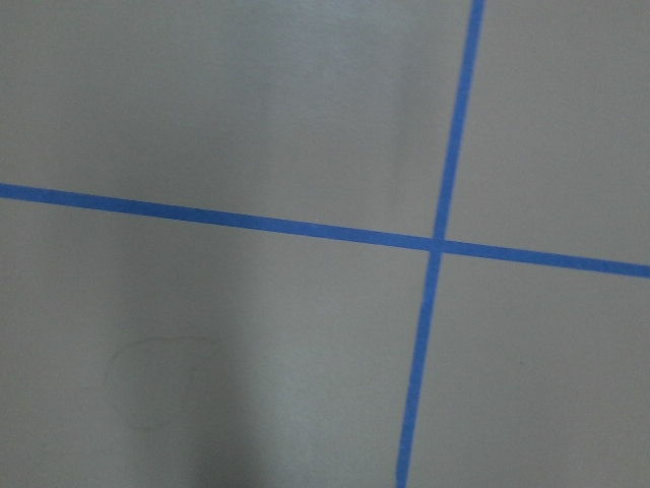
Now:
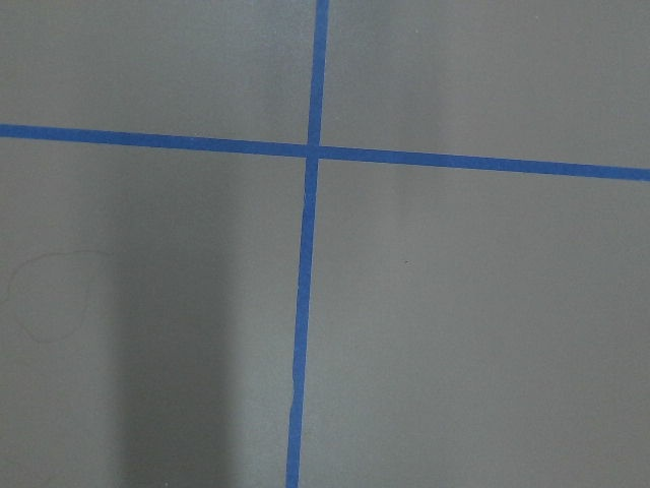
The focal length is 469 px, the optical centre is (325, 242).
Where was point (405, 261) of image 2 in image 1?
[519, 363]
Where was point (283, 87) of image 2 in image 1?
[412, 177]
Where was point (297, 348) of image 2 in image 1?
[403, 446]
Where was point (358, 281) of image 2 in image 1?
[470, 381]
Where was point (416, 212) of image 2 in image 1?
[535, 314]
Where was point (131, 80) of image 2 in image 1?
[254, 158]
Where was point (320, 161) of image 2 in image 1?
[443, 255]
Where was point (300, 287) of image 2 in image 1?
[411, 384]
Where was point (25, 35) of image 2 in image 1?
[143, 99]
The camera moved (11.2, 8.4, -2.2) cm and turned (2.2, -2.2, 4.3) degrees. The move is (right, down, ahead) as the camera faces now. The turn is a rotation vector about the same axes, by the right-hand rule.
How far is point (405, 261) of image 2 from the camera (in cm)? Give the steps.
Same point in image 1: (519, 363)
Lens distortion: small
With the camera's turn undone = (519, 363) rotated by (-2.2, 2.2, -4.3) degrees = (552, 369)
Parallax in x = 552 − 405 = 147 px
Pixels from centre = 552 − 325 = 227 px
Depth = (focal length × move right − pixels from centre × move ahead) / parallax = (469 × 11.2 − 227 × (-2.2)) / 147 = (5252.8 − (-499.4)) / 147 = 5752.2 / 147 = 39.1 cm
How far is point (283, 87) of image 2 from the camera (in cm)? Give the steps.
Same point in image 1: (412, 177)
Lens distortion: small
With the camera's turn undone = (412, 177) rotated by (-2.2, 2.2, -4.3) degrees = (426, 188)
Parallax in x = 426 − 283 = 143 px
Pixels from centre = 426 − 325 = 101 px
Depth = (focal length × move right − pixels from centre × move ahead) / parallax = (469 × 11.2 − 101 × (-2.2)) / 143 = (5252.8 − (-222.2)) / 143 = 5475 / 143 = 38.3 cm
